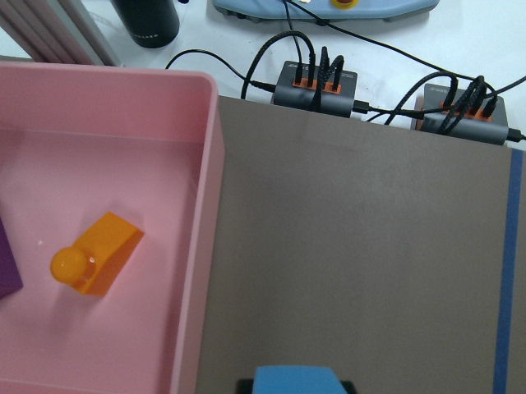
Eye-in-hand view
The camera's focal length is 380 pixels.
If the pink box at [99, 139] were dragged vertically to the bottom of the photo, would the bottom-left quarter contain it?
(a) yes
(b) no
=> (a) yes
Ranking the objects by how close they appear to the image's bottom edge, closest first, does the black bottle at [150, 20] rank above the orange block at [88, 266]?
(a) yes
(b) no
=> (b) no
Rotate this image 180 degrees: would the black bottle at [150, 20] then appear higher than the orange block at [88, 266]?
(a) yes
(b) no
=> (b) no
